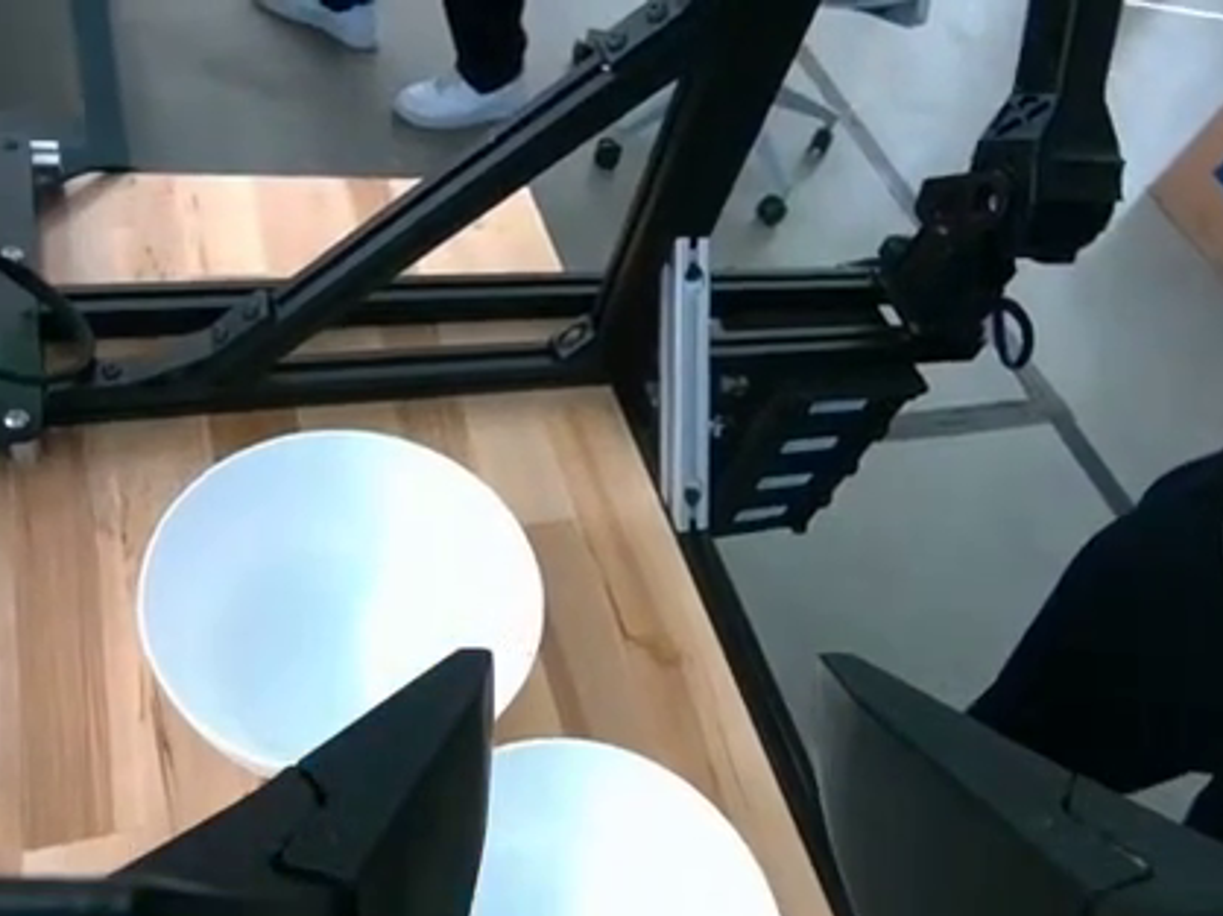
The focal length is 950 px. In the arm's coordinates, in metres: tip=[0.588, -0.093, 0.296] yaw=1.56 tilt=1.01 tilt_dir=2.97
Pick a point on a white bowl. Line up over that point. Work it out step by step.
White bowl: at (337, 566)
Going straight down, the gripper lands: below the image
Gap right in the image: about -0.058 m
Gap up in the image: about 0.188 m
Image right, in the arm's axes = (cos(yaw), sin(yaw)) = (cos(1.56), sin(1.56)) = (0.011, 1.000)
Image up, in the arm's axes = (-sin(yaw), cos(yaw)) = (-1.000, 0.011)
Move = gap right * image right + gap up * image up = -0.058 * (0.011, 1.000) + 0.188 * (-1.000, 0.011) = (-0.189, -0.056) m
Target = tip + move = (0.588, -0.093) + (-0.189, -0.056) = (0.399, -0.149) m
Distance to move = sqrt((-0.189)^2 + (-0.056)^2) = 0.197 m
Lined up to begin with (within 0.02 m)? 0.197 >= 0.02, so no
